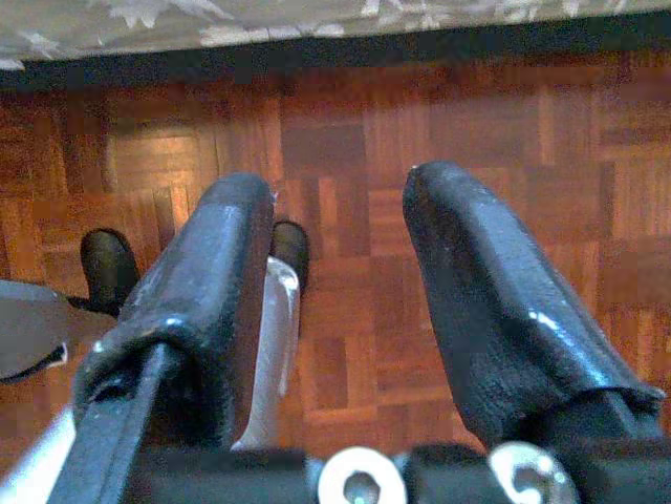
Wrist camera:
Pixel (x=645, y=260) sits 72 cm from the camera.
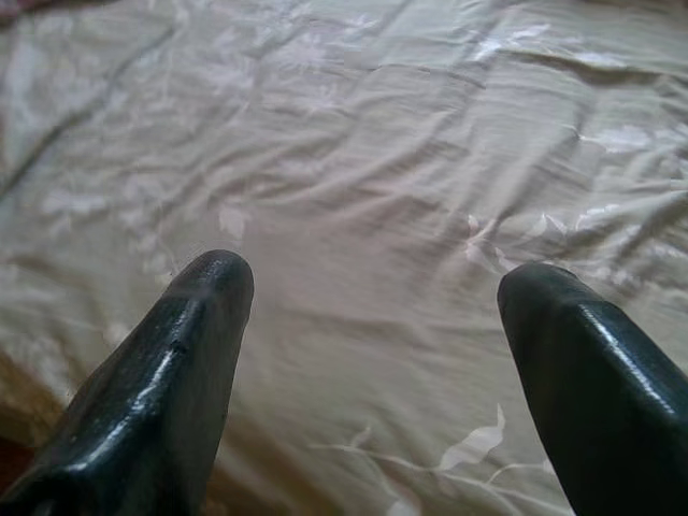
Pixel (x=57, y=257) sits 42 cm from the camera.
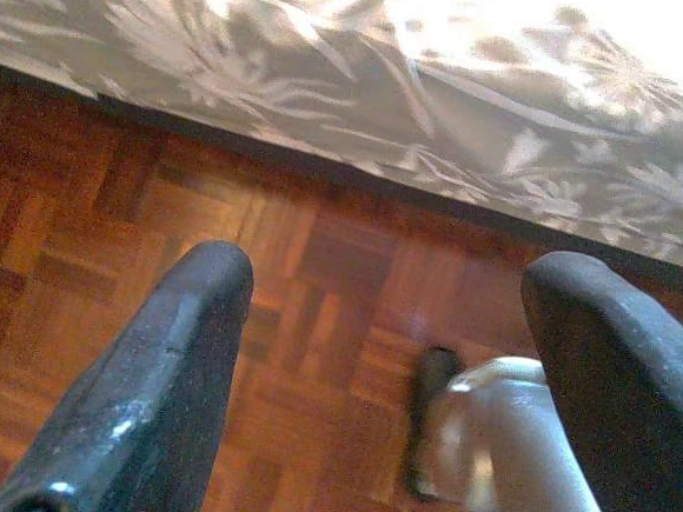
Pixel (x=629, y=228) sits 46 cm from the camera.
